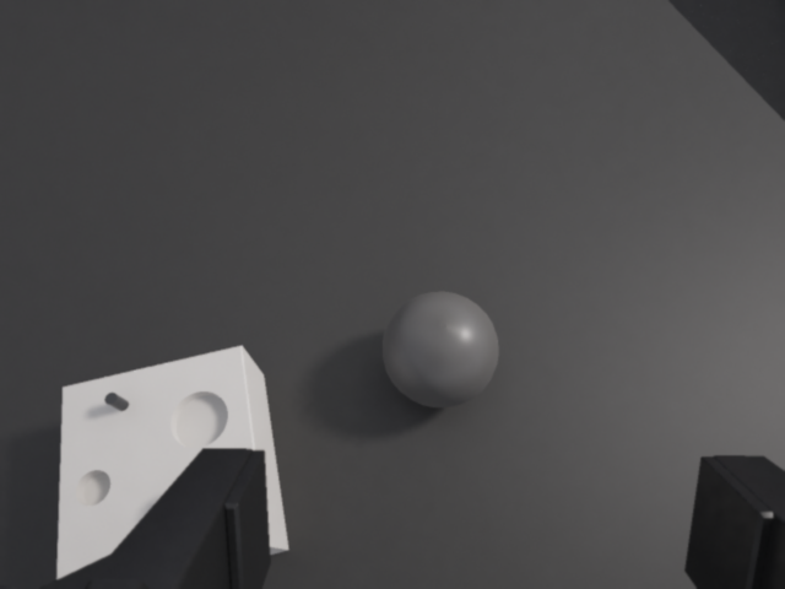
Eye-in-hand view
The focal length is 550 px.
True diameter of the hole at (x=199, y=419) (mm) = 19
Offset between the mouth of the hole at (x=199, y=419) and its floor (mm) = 5
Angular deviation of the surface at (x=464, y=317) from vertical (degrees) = 66
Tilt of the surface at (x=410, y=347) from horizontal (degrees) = 37
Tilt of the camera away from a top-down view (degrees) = 27
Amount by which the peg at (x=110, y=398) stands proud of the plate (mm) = 8
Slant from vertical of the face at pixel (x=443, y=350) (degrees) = 67
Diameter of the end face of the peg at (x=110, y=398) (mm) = 4
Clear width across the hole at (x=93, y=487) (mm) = 11
